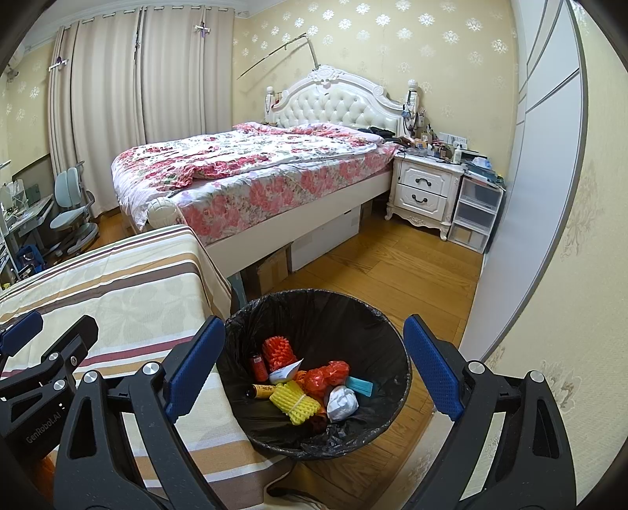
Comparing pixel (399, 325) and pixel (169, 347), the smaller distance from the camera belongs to pixel (169, 347).
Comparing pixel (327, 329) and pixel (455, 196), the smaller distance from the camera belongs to pixel (327, 329).
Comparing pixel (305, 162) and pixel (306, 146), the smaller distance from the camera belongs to pixel (305, 162).
